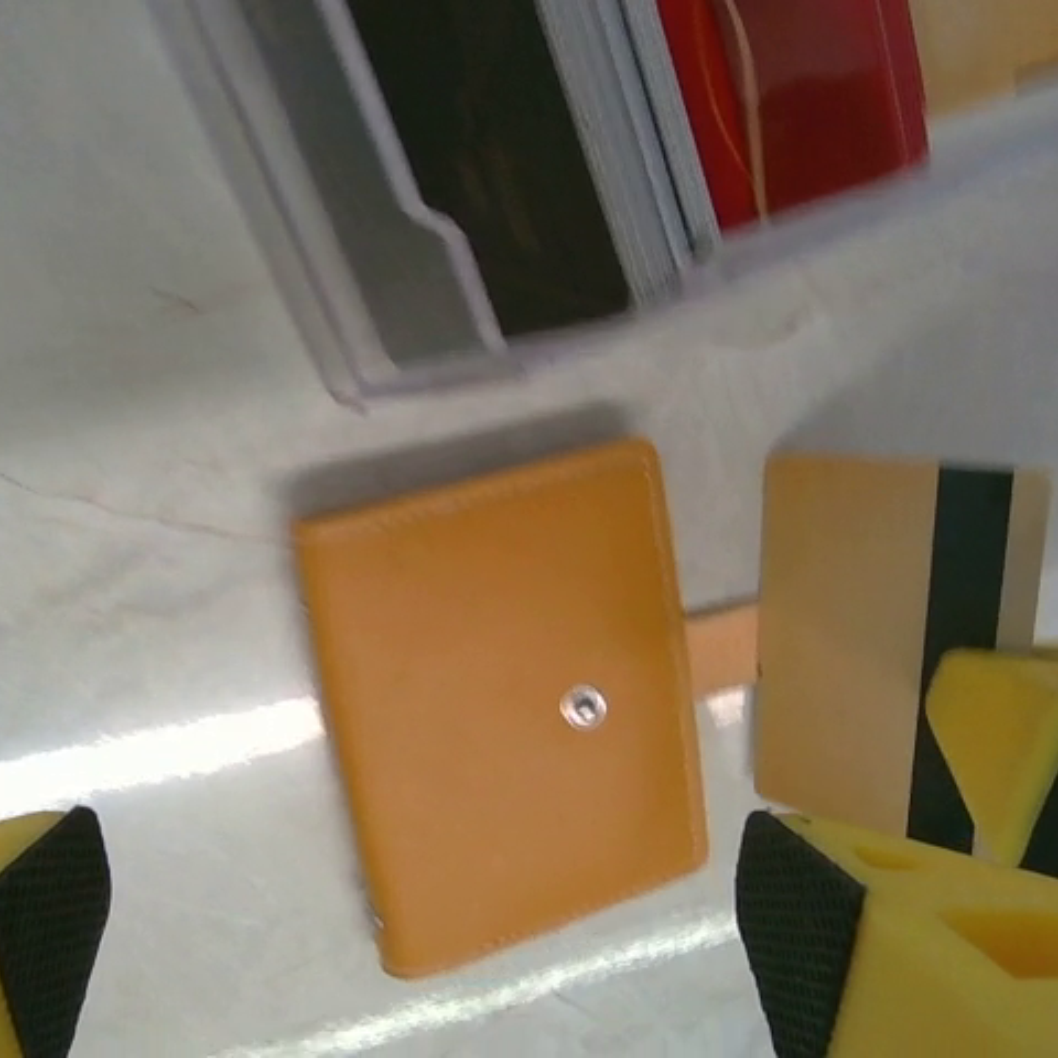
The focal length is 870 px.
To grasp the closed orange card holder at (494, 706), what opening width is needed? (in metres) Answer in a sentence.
It measures about 0.079 m.
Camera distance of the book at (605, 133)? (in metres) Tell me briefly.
0.110 m from the camera.
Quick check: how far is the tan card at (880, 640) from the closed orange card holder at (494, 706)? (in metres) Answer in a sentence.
It's about 0.085 m.
